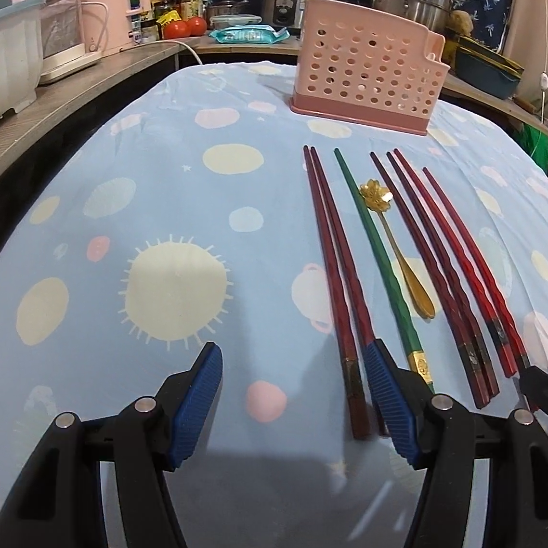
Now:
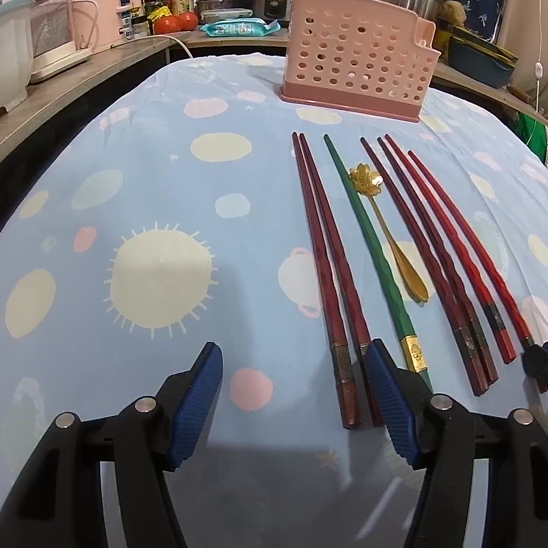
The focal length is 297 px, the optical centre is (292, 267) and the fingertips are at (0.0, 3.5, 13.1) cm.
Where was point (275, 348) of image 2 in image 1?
[288, 361]
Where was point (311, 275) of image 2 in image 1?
[323, 291]
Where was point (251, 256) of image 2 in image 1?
[265, 271]
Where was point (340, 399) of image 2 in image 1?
[350, 412]
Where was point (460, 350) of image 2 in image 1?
[464, 365]
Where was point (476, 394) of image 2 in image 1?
[478, 407]
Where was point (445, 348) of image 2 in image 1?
[449, 363]
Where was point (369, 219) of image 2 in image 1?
[379, 236]
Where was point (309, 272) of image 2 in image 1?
[322, 288]
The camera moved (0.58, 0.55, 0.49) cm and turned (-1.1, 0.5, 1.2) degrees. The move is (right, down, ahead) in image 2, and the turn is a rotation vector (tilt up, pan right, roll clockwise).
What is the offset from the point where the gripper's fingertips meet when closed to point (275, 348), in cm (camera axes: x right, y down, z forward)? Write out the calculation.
In image 1: (288, 361)
Lens distortion: too large to triangulate
Estimated depth ≈ 13.4 cm
Right of the camera = (x - centre x) × depth / focal length = (275 - 292) × 13.4 / 297 = -0.8 cm
Down from the camera = (y - centre y) × depth / focal length = (348 - 267) × 13.4 / 297 = 3.7 cm
From the fingertips = (right, down, depth) - fingertips = (-0.8, 3.7, 13.4) - (0.0, 3.5, 13.1) = (-0.8, 0.2, 0.3) cm
Is that point where the fingertips would close? yes
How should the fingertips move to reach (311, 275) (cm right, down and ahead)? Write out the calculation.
In image 1: (323, 291)
Lens distortion: small
Corrected for the turn = (323, 291) rotated by (1.1, -0.5, -1.2) degrees = (321, 285)
Shift in x = 321 - 311 = 10 px
Pixels from centre = 321 - 292 = 29 px
Depth = (focal length × move right - pixels from centre × move ahead) / shift = (297 × 0.58 - 29 × 0.49) / 10 = (172.26 - 14.21) / 10 = 158.05 / 10 = 15.8 cm
Right of the camera = (x - centre x) × depth / focal length = (311 - 292) × 15.8 / 297 = 1.0 cm
Down from the camera = (y - centre y) × depth / focal length = (275 - 267) × 15.8 / 297 = 0.4 cm
From the fingertips = (right, down, depth) - fingertips = (1.0, 0.4, 15.8) - (0.0, 3.5, 13.1) = (1.0, -3.1, 2.7) cm
Is that point where the fingertips would close? no
